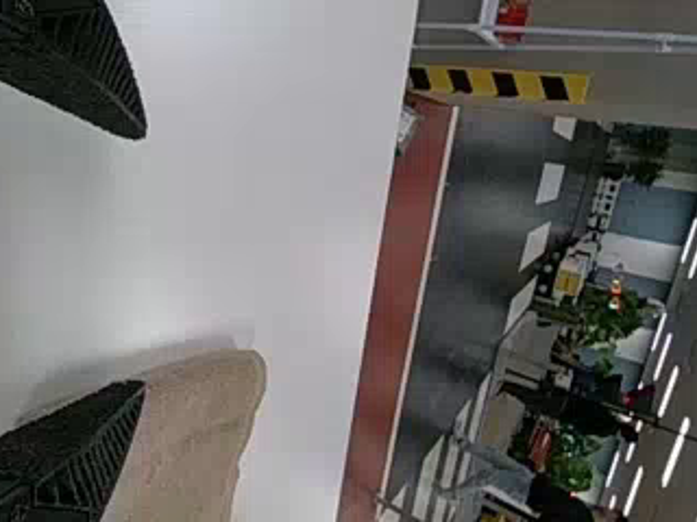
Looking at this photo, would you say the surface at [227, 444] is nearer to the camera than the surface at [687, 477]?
Yep

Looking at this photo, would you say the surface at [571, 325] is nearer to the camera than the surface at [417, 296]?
Nope

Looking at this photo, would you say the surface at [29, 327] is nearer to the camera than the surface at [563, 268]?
Yep

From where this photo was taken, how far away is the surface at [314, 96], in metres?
0.38

